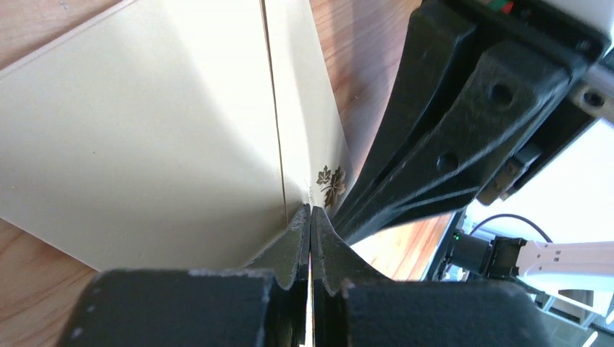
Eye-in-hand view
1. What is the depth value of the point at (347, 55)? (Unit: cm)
15.1 cm
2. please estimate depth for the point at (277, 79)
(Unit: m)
0.117 m
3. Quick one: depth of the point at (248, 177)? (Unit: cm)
11.9 cm
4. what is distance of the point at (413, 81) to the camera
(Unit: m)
0.121 m
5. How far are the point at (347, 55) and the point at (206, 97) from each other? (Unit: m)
0.082 m
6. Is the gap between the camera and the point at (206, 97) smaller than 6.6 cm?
No
